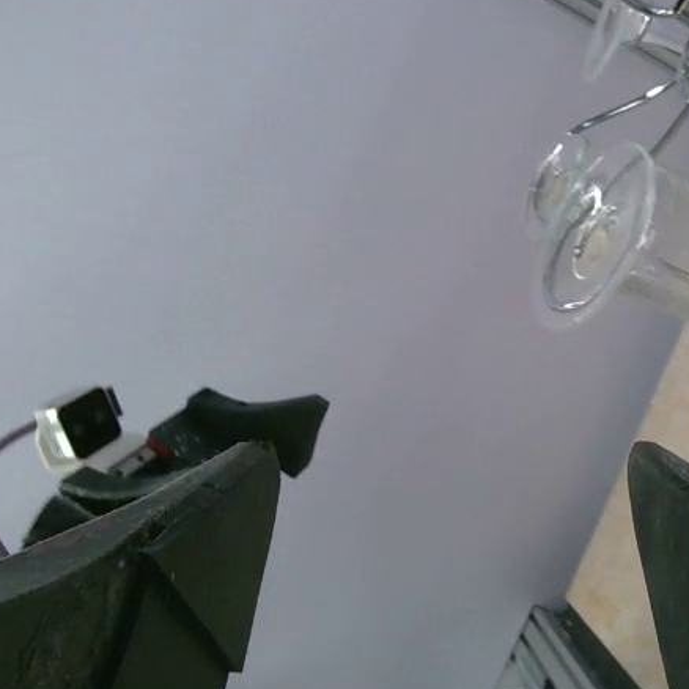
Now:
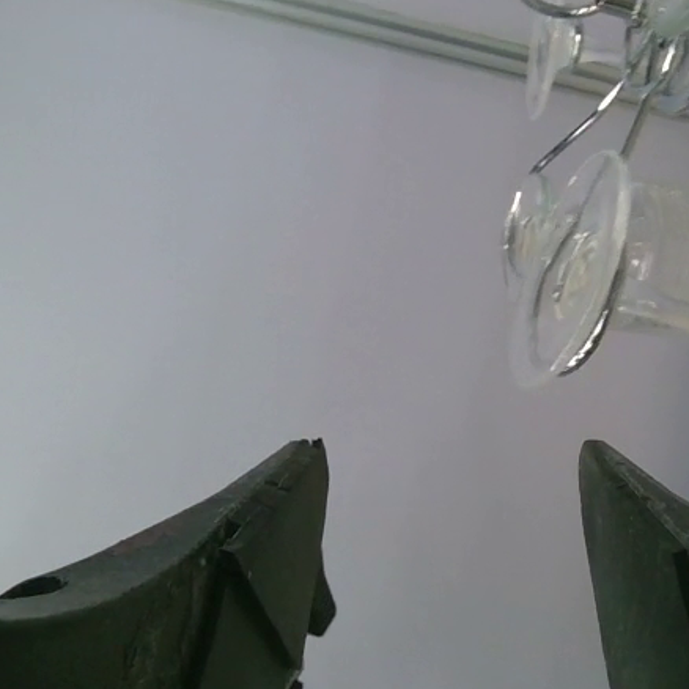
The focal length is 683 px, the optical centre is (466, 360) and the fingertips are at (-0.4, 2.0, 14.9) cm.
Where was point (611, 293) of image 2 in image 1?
[627, 264]
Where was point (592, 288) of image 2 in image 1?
[612, 258]
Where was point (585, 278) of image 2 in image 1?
[606, 247]
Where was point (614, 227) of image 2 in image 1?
[640, 217]
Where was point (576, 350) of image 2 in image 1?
[589, 303]
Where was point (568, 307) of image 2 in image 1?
[588, 268]
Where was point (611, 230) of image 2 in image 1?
[636, 217]
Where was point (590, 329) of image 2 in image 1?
[605, 290]
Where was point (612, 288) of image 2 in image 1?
[629, 261]
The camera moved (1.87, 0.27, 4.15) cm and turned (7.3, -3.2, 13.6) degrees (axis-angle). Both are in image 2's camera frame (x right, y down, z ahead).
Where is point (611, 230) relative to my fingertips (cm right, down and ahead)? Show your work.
Match in image 1: (636, 217)
Lens distortion: small
Without the rotation = (636, 217) rotated by (-7.3, 3.2, -13.6) degrees = (644, 264)
Shift in y = 264 - 230 = 34 px
Pixels from centre = 264 - 360 = -96 px
Depth = (focal length × move down - pixels from centre × move ahead) / shift = (683 × 0.27 - (-96) × 4.15) / 34 = (184.41 - (-398.4)) / 34 = 582.81 / 34 = 17.1 cm
Right of the camera = (x - centre x) × depth / focal length = (611 - 466) × 17.1 / 683 = 3.6 cm
Down from the camera = (y - centre y) × depth / focal length = (230 - 360) × 17.1 / 683 = -3.3 cm
From the fingertips = (right, down, depth) - fingertips = (3.6, -3.3, 17.1) - (-0.4, 2.0, 14.9) = (4.0, -5.3, 2.2) cm
Between the fingers? no
